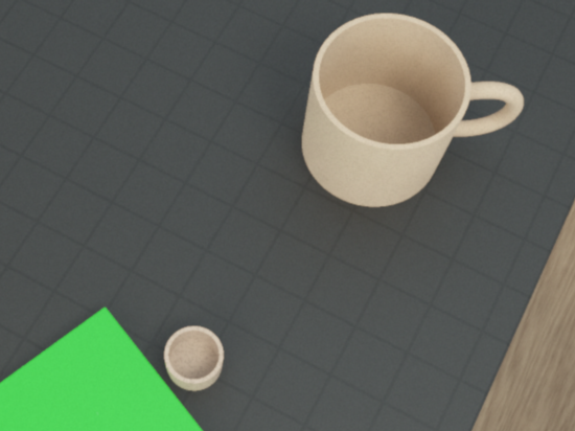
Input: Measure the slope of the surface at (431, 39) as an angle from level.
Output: 89 degrees
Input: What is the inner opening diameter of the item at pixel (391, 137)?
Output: 8.5 cm
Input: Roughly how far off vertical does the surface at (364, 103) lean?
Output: 90 degrees
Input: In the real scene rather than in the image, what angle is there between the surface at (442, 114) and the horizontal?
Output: 89 degrees
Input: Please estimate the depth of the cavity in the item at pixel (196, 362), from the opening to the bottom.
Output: 1.6 cm
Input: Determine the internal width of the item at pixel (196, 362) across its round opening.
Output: 2.9 cm
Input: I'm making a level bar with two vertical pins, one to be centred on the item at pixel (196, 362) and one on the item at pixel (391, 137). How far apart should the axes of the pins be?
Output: 18.6 cm
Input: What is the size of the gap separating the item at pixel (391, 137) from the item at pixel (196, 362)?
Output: 12.4 cm
